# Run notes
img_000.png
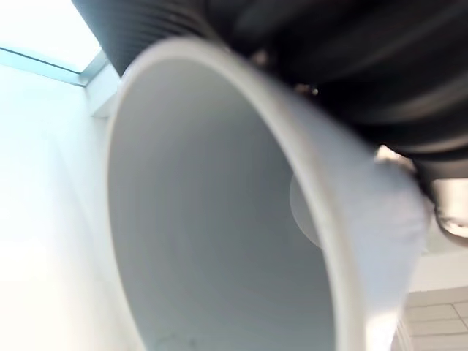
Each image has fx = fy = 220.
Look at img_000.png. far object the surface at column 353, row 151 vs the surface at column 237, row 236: surface at column 237, row 236
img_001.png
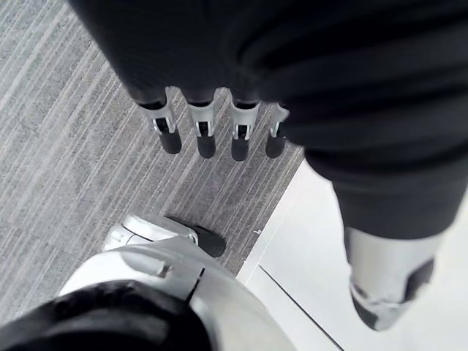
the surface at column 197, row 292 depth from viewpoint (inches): 5
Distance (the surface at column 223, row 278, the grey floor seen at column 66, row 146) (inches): 23
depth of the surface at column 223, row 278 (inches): 6
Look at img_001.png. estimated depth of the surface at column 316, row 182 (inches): 20
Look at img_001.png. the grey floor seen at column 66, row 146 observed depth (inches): 21
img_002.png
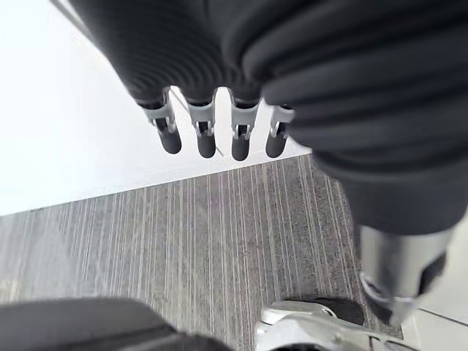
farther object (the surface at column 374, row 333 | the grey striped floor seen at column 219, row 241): grey striped floor seen at column 219, row 241
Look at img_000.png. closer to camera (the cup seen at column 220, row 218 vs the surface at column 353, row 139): surface at column 353, row 139
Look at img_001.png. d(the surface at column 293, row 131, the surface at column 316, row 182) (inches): 19
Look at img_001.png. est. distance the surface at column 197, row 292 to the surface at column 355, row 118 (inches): 5
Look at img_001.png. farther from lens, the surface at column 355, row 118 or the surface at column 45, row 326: surface at column 45, row 326
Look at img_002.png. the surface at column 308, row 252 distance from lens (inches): 23
